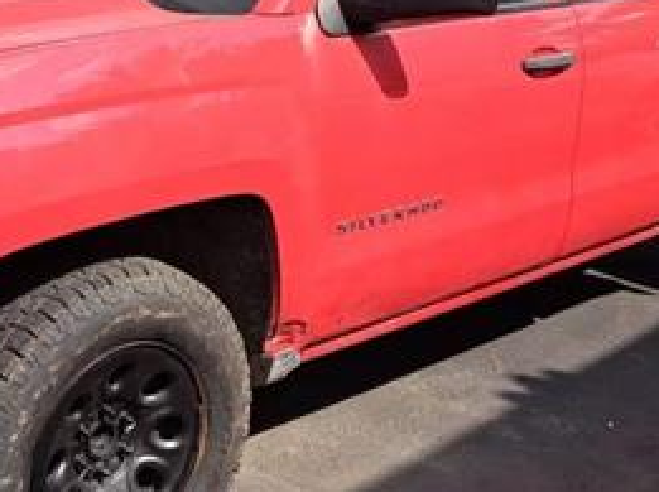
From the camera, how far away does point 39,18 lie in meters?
2.85

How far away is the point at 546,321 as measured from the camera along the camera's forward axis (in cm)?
522

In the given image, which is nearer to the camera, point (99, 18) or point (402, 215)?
point (99, 18)

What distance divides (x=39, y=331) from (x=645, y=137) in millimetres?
2481

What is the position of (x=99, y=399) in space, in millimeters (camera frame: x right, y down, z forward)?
(-524, 351, 2904)

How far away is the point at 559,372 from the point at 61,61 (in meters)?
2.63

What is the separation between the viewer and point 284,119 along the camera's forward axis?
3.08 metres

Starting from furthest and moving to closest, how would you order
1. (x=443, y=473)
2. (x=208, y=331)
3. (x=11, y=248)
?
1. (x=443, y=473)
2. (x=208, y=331)
3. (x=11, y=248)

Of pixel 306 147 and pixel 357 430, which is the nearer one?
pixel 306 147

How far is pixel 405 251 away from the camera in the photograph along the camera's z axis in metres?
3.56

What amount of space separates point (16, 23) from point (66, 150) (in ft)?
1.31

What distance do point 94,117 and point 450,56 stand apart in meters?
1.26

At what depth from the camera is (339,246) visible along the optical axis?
3344 mm

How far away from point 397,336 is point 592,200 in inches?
39.5

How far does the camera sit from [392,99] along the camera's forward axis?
133 inches

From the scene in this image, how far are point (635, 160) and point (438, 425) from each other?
43.7 inches

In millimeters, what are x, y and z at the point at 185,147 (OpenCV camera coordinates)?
(-322, -220, 2839)

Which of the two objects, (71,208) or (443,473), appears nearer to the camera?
(71,208)

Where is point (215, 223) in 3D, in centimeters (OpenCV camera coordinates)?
(-28, -6, 316)

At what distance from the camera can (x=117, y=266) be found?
286 cm

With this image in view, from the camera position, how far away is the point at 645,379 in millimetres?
4759

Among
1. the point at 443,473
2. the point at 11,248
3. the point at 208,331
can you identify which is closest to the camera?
the point at 11,248

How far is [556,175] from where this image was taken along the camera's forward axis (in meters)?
4.05
